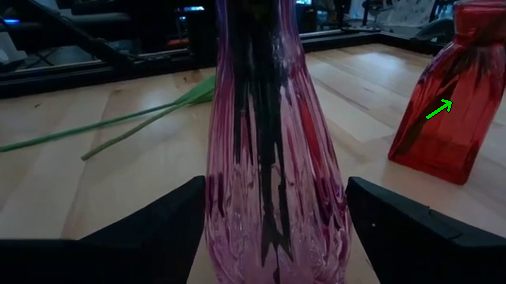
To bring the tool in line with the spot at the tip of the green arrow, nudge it right.
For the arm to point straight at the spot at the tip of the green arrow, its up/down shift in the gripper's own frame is 0.023 m up.
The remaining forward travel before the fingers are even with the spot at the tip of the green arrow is 0.067 m.
